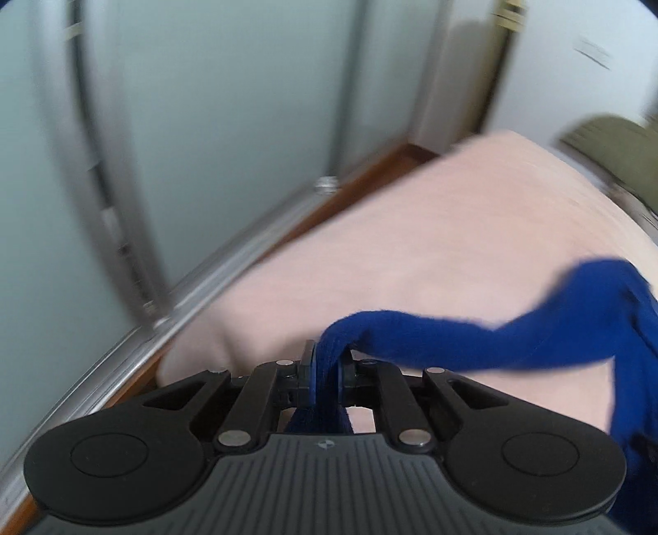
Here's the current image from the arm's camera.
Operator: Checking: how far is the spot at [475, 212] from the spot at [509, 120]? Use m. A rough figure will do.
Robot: Roughly 1.34 m in a straight line.
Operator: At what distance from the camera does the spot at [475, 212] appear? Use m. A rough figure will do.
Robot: I'd say 0.32 m.
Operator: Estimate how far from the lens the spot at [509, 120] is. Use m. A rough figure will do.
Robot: 1.20 m from the camera.
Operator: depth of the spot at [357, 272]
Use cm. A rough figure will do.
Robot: About 23 cm from the camera.
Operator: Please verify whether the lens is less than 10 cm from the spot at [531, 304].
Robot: no
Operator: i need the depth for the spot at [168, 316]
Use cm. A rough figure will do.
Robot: 64 cm or so.
